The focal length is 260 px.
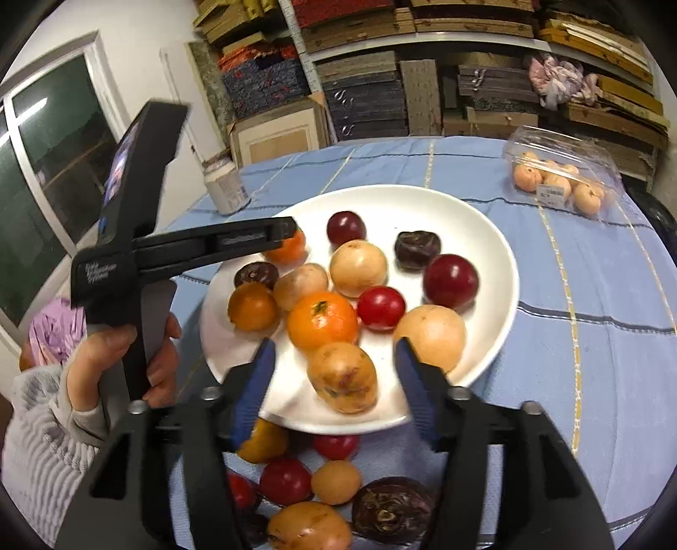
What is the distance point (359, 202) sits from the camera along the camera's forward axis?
0.940 feet

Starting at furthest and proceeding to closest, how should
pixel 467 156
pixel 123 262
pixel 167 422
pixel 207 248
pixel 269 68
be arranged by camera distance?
pixel 269 68, pixel 467 156, pixel 207 248, pixel 123 262, pixel 167 422

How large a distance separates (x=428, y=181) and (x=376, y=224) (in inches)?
5.30

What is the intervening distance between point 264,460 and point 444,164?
43.3cm

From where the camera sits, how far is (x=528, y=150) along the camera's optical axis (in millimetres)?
247

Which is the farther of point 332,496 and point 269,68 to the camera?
point 269,68

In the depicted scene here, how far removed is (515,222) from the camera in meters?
0.230

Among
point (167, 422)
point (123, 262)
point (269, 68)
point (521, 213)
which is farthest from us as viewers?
point (269, 68)

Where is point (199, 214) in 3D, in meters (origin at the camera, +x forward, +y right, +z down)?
(0.470, -0.275, -0.131)

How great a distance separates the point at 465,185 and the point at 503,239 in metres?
0.171

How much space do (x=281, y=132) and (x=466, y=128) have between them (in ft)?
3.031

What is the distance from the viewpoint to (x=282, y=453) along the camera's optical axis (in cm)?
12.5

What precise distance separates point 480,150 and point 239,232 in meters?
0.439

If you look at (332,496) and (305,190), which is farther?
(305,190)

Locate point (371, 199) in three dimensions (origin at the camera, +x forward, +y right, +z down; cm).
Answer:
(28.1, 4.1, -8.8)

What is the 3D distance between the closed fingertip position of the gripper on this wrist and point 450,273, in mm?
87

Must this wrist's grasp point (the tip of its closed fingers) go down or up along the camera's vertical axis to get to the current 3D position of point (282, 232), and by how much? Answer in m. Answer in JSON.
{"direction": "up", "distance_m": 0.065}

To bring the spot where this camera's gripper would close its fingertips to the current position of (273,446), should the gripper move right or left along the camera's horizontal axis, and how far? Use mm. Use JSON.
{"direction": "left", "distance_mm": 35}

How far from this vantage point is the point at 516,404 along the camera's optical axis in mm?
119

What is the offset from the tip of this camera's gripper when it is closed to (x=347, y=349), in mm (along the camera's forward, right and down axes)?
(-4, 5, -1)

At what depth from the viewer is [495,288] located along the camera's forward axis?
0.515 feet

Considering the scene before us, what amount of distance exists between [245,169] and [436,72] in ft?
3.150

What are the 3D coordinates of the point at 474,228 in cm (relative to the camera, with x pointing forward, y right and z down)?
(20.1, 12.2, -4.4)

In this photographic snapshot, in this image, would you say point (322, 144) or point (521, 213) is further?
point (322, 144)

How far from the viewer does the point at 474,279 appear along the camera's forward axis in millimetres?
151

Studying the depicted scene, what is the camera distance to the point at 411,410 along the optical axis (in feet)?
0.301

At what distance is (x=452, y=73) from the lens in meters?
0.866
